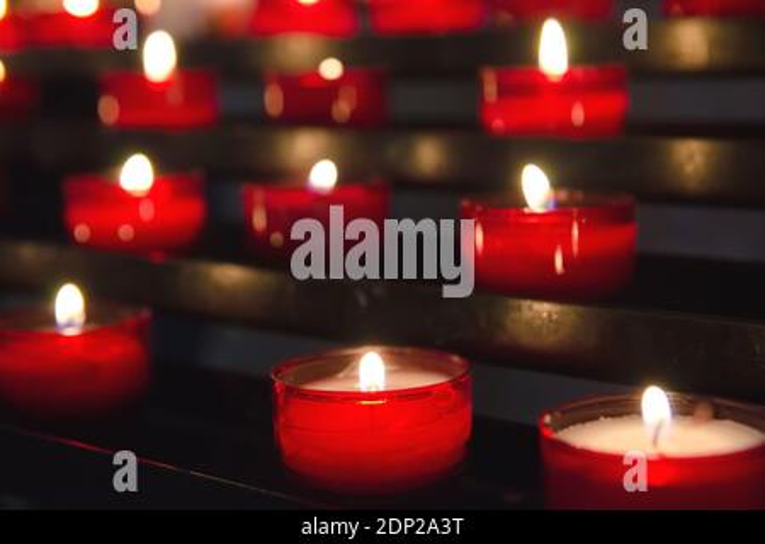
<question>Estimate how far from the lens the candle rim at (356, 356) is. Report lengths in cm. Reply in plain English.</question>
<answer>About 53.1cm from the camera.</answer>
<question>Estimate how far from the lens the blurred candle at (553, 240) is. Report lengths in cm. Reply in plain English.</question>
<answer>51.9cm, roughly.</answer>
<question>What's the depth to the candle flame at (657, 413) (cm)? Reply in plain English.</question>
<answer>Around 46.9cm.</answer>
<question>Could you figure out which of the tealight candle at (373, 417) and the surface at (362, 301) is farther away? Reply in plain English.</question>
<answer>The surface at (362, 301) is the farther one.</answer>
